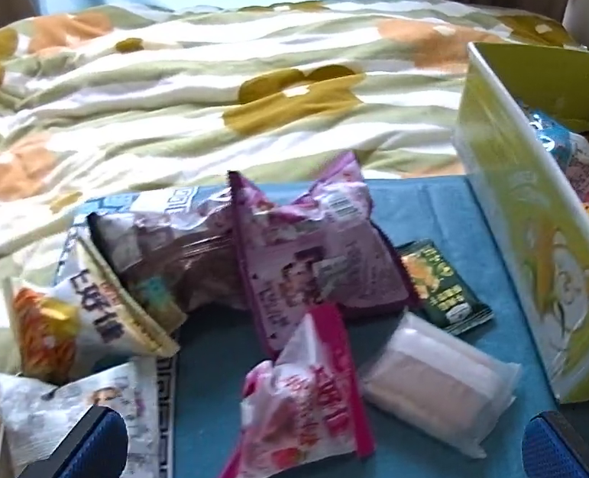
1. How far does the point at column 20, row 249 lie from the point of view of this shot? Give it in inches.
26.2 inches
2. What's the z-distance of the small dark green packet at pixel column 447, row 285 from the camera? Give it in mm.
346 millimetres
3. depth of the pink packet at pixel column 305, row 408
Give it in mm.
256 millimetres
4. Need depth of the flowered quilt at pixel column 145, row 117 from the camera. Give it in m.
0.854 metres
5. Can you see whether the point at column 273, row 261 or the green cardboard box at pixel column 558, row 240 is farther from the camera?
the point at column 273, row 261
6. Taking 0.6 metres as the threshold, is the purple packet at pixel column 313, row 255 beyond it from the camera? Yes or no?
no
